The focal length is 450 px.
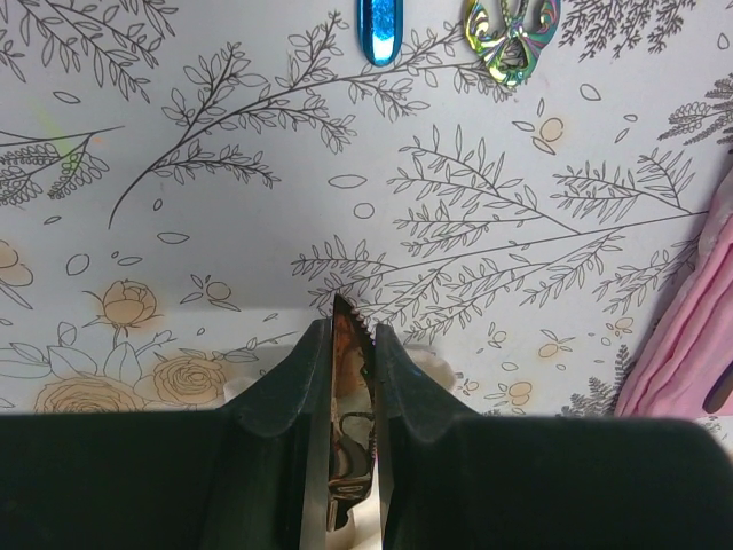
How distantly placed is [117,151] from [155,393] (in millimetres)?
94

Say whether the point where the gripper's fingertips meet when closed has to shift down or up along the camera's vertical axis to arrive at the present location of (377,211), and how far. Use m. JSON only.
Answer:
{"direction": "up", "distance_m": 0.039}

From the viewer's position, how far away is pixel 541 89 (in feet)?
0.421

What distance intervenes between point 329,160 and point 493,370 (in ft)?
0.384

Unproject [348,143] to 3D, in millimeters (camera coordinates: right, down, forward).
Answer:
(-3, -39, 129)

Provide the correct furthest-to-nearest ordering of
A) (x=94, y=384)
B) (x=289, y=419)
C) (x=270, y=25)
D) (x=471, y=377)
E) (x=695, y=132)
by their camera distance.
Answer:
(x=471, y=377) > (x=94, y=384) > (x=695, y=132) > (x=270, y=25) > (x=289, y=419)

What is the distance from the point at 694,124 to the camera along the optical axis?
142 mm

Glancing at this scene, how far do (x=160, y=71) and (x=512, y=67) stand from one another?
9.3cm

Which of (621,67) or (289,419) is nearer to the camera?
(289,419)

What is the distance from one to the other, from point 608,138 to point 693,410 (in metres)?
0.169

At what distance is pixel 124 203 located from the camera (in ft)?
0.421

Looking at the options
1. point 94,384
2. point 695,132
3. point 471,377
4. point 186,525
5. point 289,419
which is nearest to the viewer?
point 186,525

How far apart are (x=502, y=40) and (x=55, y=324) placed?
6.37 inches

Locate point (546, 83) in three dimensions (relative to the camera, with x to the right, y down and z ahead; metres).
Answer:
(0.054, -0.056, 0.128)

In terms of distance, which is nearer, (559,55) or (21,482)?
(21,482)

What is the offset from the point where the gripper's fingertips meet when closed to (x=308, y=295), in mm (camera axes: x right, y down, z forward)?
(-16, -12, 7)

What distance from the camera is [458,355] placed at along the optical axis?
0.185 metres

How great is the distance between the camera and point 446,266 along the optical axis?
0.519 feet

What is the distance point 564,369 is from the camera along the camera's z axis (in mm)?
200

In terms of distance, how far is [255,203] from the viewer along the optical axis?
0.135 meters

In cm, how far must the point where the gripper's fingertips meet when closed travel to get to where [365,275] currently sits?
2.1

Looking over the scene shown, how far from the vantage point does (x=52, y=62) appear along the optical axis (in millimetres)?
107

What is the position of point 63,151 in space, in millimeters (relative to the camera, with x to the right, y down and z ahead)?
(-78, -34, 118)

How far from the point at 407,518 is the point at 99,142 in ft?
0.385

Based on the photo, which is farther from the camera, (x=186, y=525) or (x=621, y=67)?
(x=621, y=67)

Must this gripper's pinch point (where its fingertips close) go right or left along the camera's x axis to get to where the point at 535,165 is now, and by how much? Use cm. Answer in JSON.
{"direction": "right", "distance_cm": 5.8}

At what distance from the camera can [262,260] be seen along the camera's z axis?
0.146 metres
